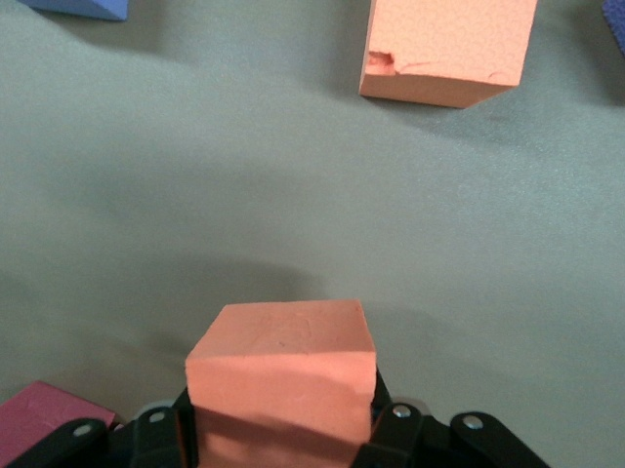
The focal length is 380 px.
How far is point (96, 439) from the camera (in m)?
0.102
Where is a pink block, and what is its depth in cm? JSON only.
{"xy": [42, 407], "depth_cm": 24.3}
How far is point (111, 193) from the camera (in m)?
0.227
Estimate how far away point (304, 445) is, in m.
0.117
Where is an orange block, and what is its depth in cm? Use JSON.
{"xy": [441, 53], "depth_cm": 14.2}
